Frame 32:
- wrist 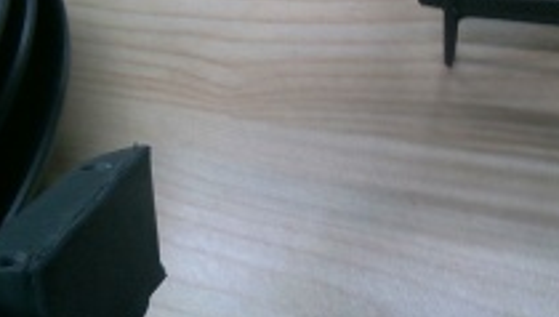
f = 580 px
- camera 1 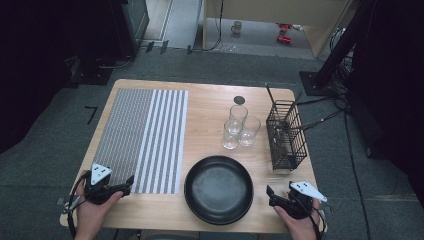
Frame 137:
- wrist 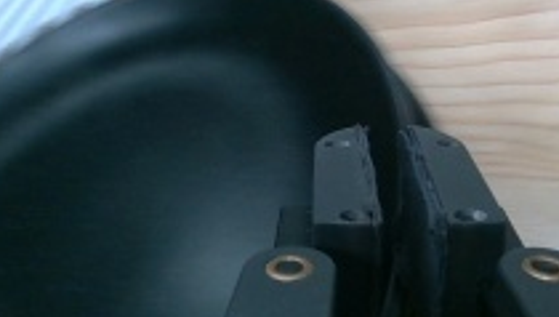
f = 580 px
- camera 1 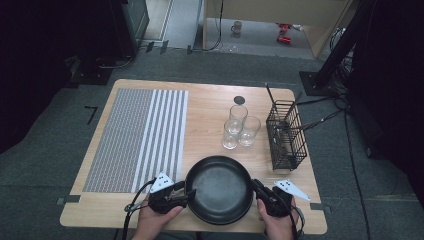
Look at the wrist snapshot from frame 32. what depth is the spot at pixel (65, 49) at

I'd say 16 cm.

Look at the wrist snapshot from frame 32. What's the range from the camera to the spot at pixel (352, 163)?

Maybe 15 cm.

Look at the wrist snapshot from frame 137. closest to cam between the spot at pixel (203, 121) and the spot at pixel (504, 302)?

The spot at pixel (504, 302) is closest.

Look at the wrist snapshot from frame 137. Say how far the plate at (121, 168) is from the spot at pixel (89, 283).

It comes to 4 cm.

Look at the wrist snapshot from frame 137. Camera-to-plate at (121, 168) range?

The depth is 21 cm.

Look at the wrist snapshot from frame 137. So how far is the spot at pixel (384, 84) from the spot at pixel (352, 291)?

About 7 cm apart.

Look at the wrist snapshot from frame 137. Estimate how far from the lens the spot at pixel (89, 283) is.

I'd estimate 19 cm.

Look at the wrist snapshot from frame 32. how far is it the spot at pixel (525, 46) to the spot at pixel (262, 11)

It's about 8 cm.

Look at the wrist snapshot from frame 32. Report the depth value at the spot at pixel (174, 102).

That's 18 cm.

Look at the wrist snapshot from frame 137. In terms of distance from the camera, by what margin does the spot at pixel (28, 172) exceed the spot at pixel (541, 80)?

By about 5 cm.

